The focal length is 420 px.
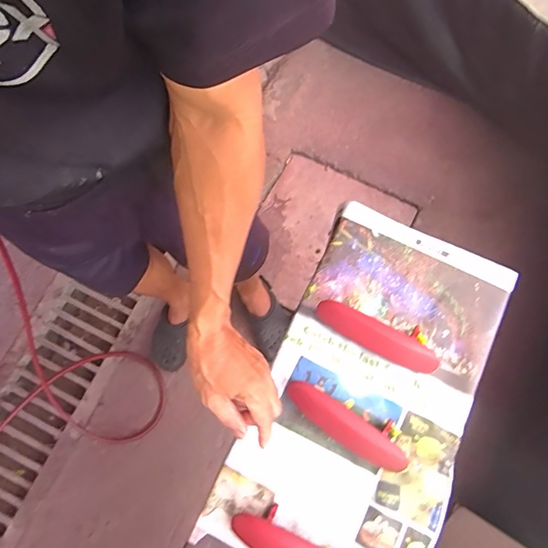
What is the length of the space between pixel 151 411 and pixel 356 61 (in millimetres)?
1354

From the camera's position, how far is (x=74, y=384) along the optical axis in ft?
4.059

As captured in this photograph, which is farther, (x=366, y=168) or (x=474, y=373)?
(x=366, y=168)

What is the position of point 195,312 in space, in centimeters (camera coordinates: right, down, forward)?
(-8.1, 4.0, 43.3)

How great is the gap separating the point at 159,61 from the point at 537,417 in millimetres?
1160

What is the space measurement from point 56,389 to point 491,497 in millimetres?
1204

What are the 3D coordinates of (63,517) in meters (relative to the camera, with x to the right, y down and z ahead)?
(-0.582, 0.674, 1.167)

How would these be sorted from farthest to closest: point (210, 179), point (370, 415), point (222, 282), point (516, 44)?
point (516, 44) > point (370, 415) > point (222, 282) > point (210, 179)

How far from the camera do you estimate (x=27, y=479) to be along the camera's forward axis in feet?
3.959

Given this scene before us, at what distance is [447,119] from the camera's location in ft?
4.625

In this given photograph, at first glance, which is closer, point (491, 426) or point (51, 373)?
point (491, 426)

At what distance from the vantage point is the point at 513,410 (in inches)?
42.27

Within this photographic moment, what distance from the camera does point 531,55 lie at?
3.458ft

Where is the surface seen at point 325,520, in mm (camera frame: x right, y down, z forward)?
(62, 296, 500)

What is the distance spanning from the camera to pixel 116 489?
3.910 feet

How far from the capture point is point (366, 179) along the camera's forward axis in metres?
1.392

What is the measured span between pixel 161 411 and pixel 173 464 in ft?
0.498

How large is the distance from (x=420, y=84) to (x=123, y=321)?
4.154 ft

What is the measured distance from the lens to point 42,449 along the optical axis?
4.010 ft

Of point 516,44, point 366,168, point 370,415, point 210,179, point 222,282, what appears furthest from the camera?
point 366,168

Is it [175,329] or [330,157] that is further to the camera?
[330,157]

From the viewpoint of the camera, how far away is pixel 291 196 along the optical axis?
1398 millimetres

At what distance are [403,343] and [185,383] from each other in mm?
888
